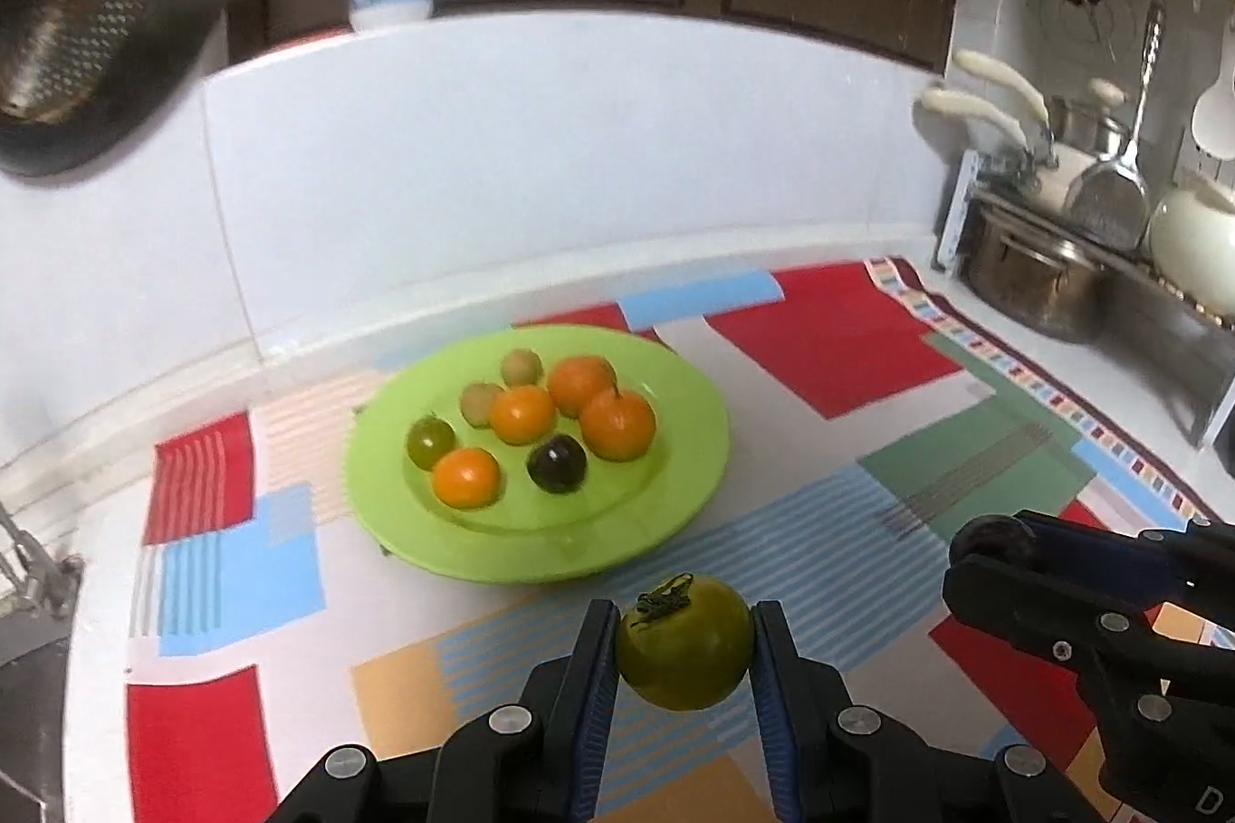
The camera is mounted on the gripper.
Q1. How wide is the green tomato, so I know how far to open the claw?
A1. About 29 mm.

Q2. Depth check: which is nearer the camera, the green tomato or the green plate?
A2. The green tomato.

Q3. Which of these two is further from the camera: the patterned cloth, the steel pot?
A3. The steel pot.

